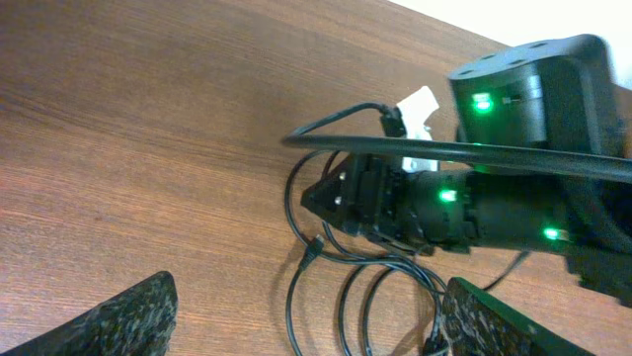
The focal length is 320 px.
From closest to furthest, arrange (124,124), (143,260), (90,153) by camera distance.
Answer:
1. (143,260)
2. (90,153)
3. (124,124)

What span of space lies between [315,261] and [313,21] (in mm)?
390

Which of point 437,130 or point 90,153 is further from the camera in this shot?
point 437,130

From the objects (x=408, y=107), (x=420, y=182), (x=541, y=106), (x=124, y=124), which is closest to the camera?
(x=541, y=106)

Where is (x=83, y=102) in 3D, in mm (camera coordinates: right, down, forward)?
(-275, -90, 374)

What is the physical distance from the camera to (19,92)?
358 mm

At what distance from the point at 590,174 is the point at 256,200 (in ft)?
1.036

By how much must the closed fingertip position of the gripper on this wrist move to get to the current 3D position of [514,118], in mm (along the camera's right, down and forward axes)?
(102, -64, 67)

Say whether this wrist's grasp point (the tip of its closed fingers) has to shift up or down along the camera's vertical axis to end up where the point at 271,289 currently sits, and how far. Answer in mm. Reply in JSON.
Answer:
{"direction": "down", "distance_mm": 87}

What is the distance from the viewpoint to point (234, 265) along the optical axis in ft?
1.148

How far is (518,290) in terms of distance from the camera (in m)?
0.436

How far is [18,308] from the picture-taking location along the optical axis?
0.939 feet

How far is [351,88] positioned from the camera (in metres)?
0.496

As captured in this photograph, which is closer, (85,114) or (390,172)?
(390,172)

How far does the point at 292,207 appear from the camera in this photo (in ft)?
1.294

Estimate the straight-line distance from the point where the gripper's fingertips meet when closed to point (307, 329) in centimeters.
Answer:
28.1

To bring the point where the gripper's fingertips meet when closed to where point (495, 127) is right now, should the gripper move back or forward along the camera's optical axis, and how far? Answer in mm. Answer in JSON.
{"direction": "forward", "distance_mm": 74}

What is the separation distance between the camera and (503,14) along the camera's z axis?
1.999 feet

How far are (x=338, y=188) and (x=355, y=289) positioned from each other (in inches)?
6.13

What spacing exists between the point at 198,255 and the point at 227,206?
6.3cm

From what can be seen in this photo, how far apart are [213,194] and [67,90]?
8.36 inches

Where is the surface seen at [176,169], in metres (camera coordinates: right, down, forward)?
(-0.164, -0.011, 0.373)

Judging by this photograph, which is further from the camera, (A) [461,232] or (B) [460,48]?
(B) [460,48]

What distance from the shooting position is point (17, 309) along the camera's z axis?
0.286 meters

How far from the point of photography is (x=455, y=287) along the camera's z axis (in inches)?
3.57

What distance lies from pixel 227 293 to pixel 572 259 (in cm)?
29.5

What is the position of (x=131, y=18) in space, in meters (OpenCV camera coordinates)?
(-0.254, -0.221, 0.437)
